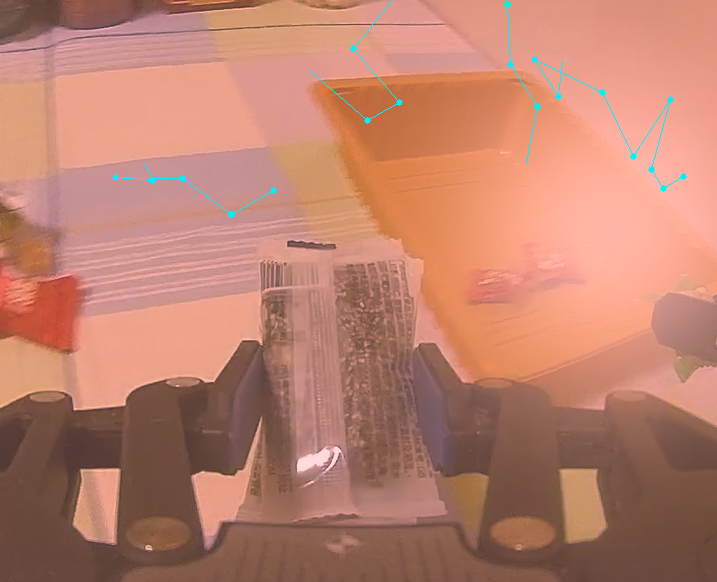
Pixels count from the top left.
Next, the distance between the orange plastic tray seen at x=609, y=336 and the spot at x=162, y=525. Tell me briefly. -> Straight line: 29.2 centimeters.
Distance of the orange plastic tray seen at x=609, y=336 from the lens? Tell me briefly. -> Roughly 31.4 centimeters.
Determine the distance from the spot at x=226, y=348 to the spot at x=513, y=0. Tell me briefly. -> ~48.4 centimeters
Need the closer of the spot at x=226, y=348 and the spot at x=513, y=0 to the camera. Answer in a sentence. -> The spot at x=226, y=348 is closer.
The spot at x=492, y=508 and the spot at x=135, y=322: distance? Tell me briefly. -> 31.8 centimeters
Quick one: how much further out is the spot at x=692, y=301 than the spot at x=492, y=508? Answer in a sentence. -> The spot at x=692, y=301 is 11.5 centimeters farther back.
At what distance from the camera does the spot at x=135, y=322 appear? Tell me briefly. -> 35.2 centimeters from the camera.
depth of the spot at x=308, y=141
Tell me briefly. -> 49.8 centimeters.
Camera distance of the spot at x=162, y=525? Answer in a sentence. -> That's 6.6 centimeters.
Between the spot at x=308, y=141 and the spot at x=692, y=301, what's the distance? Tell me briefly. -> Straight line: 36.9 centimeters.
